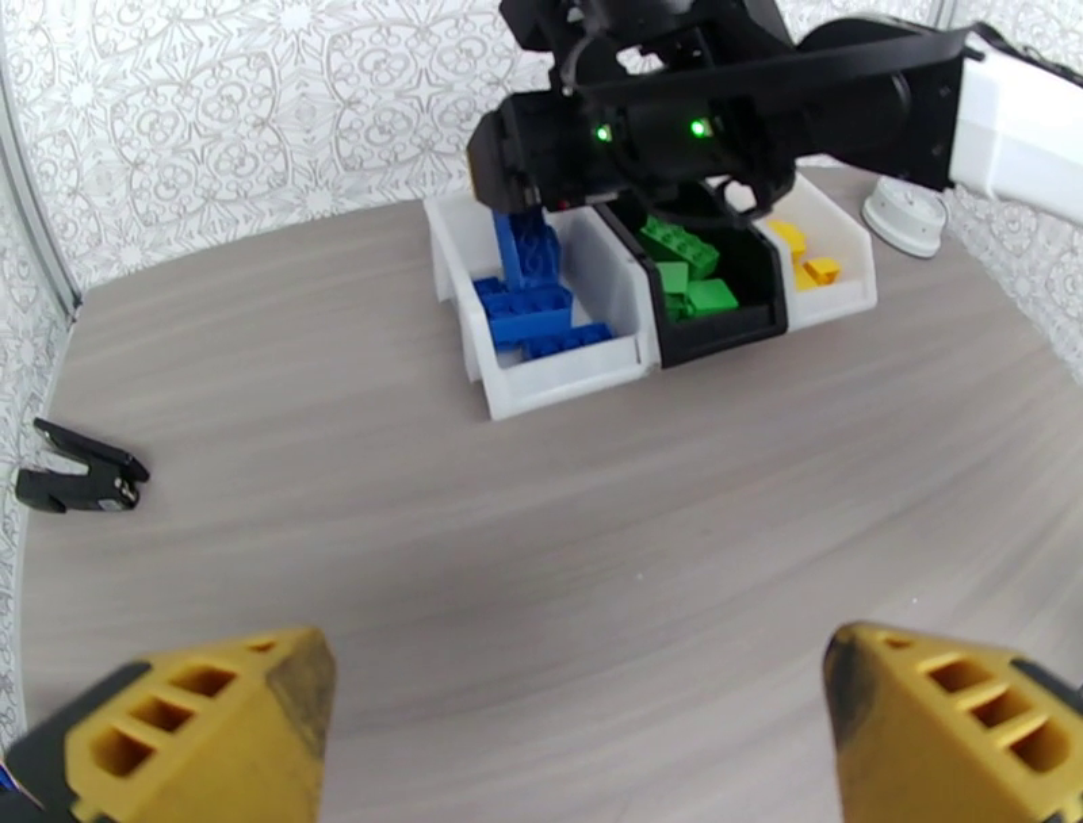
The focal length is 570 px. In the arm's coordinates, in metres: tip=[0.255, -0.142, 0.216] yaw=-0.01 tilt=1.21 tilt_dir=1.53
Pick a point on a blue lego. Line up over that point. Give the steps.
Blue lego: pixel (539, 347)
Spot straight below the gripper: (533, 754)
Offset right in the picture ≈ -0.005 m
Offset up in the picture ≈ 0.263 m
Picture right, in the arm's axes = (cos(yaw), sin(yaw)) = (cos(-0.01), sin(-0.01)) = (1.000, -0.010)
Picture up, in the arm's axes = (-sin(yaw), cos(yaw)) = (0.010, 1.000)
Move = offset right * picture right + offset up * picture up = -0.005 * (1.000, -0.010) + 0.263 * (0.010, 1.000) = (-0.002, 0.263) m
Target = tip + move = (0.255, -0.142) + (-0.002, 0.263) = (0.253, 0.121) m
Length of the move = sqrt((-0.002)^2 + 0.263^2) = 0.263 m
Lined up before the move (within 0.02 m)? 0.263 >= 0.02, so no
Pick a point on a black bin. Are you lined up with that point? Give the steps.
Black bin: pixel (750, 267)
Spot straight below the gripper: (533, 754)
Offset right in the picture ≈ 0.160 m
Offset up in the picture ≈ 0.339 m
Picture right, in the arm's axes = (cos(yaw), sin(yaw)) = (cos(-0.01), sin(-0.01)) = (1.000, -0.010)
Picture up, in the arm's axes = (-sin(yaw), cos(yaw)) = (0.010, 1.000)
Move = offset right * picture right + offset up * picture up = 0.160 * (1.000, -0.010) + 0.339 * (0.010, 1.000) = (0.163, 0.337) m
Target = tip + move = (0.255, -0.142) + (0.163, 0.337) = (0.418, 0.195) m
Length of the move = sqrt(0.163^2 + 0.337^2) = 0.374 m
Lined up (within 0.02 m)? 0.374 >= 0.02, so no
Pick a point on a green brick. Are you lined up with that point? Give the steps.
Green brick: pixel (708, 295)
Spot straight below the gripper: (533, 754)
Offset right in the picture ≈ 0.124 m
Offset up in the picture ≈ 0.318 m
Picture right, in the arm's axes = (cos(yaw), sin(yaw)) = (cos(-0.01), sin(-0.01)) = (1.000, -0.010)
Picture up, in the arm's axes = (-sin(yaw), cos(yaw)) = (0.010, 1.000)
Move = offset right * picture right + offset up * picture up = 0.124 * (1.000, -0.010) + 0.318 * (0.010, 1.000) = (0.127, 0.317) m
Target = tip + move = (0.255, -0.142) + (0.127, 0.317) = (0.382, 0.175) m
Length of the move = sqrt(0.127^2 + 0.317^2) = 0.341 m
Lined up (within 0.02 m)? 0.341 >= 0.02, so no
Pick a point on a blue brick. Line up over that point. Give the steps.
Blue brick: pixel (535, 313)
Spot straight below the gripper: (533, 754)
Offset right in the picture ≈ -0.009 m
Offset up in the picture ≈ 0.273 m
Picture right, in the arm's axes = (cos(yaw), sin(yaw)) = (cos(-0.01), sin(-0.01)) = (1.000, -0.010)
Picture up, in the arm's axes = (-sin(yaw), cos(yaw)) = (0.010, 1.000)
Move = offset right * picture right + offset up * picture up = -0.009 * (1.000, -0.010) + 0.273 * (0.010, 1.000) = (-0.006, 0.273) m
Target = tip + move = (0.255, -0.142) + (-0.006, 0.273) = (0.249, 0.131) m
Length of the move = sqrt((-0.006)^2 + 0.273^2) = 0.273 m
Lined up before the move (within 0.02 m)? 0.273 >= 0.02, so no
